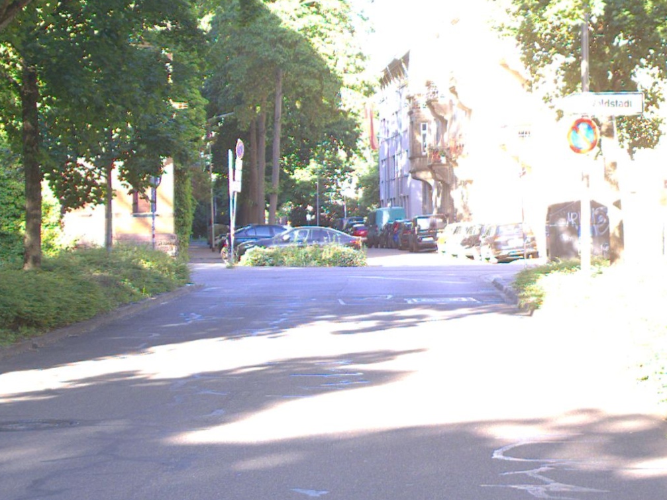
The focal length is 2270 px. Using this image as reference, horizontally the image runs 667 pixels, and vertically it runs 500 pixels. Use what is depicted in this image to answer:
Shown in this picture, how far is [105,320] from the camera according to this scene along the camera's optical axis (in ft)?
117

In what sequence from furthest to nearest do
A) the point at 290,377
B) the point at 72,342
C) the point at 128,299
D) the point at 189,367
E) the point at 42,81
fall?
the point at 42,81 > the point at 128,299 > the point at 72,342 > the point at 189,367 > the point at 290,377

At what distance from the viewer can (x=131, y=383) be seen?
22847 mm

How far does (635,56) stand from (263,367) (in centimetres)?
1524

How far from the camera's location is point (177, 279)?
46.8 meters

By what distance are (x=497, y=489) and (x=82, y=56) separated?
25158 mm

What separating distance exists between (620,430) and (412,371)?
7121mm

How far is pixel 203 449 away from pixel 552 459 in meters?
2.46

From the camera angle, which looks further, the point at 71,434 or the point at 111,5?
the point at 111,5

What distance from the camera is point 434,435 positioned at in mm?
16716

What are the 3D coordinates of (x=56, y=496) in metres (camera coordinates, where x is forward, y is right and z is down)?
(13.11, -1.59, 1.41)

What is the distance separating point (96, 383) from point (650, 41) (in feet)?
62.9

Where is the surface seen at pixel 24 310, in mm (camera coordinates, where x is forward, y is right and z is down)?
(29618, -4016, 791)

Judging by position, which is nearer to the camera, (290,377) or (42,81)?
(290,377)

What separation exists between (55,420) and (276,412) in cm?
180

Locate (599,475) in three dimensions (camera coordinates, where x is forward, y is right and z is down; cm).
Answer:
(1402, 164, 139)

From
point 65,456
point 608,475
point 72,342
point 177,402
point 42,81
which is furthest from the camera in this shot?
point 42,81

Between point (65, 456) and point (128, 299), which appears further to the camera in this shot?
point (128, 299)

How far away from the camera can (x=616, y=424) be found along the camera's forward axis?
17487 millimetres

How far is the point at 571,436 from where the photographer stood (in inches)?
655

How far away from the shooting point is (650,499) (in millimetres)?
12844

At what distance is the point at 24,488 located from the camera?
1360 cm

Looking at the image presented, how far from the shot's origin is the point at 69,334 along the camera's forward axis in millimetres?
31621
